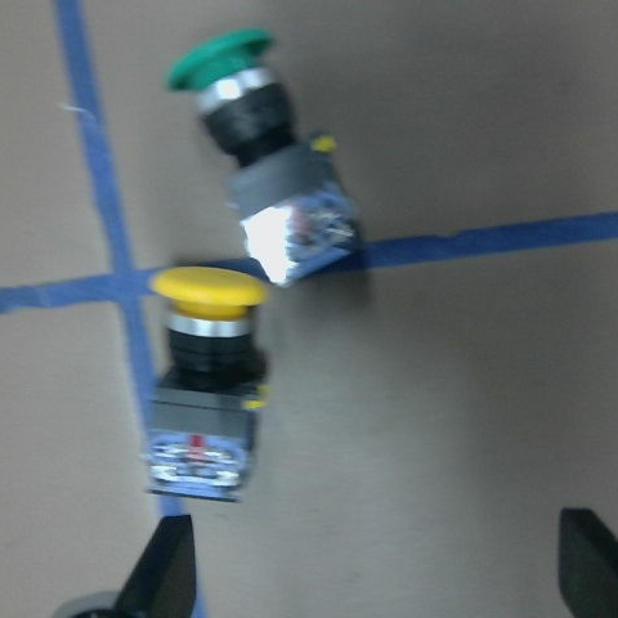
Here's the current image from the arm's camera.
[request] How far left/right must the TCP travel to sit in line with the yellow-capped push button?
[reply] It comes to 5.6 cm left.
[request] Still short of the yellow-capped push button after the jaws advance 2 cm straight ahead? Return a boolean.
[reply] True
[request] Vertical misalignment, gripper frame, to the yellow-capped push button: how much and which way?
[reply] Just 5.8 cm up.
